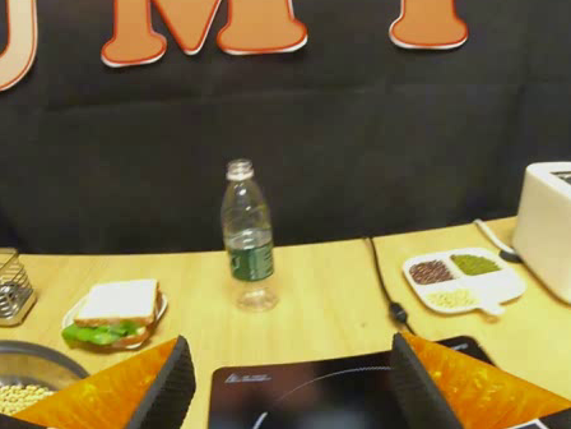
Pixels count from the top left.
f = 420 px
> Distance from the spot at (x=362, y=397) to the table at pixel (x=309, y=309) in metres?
0.226 m
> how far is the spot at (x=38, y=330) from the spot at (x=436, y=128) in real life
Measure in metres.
0.795 m
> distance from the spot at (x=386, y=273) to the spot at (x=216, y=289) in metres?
0.263 m
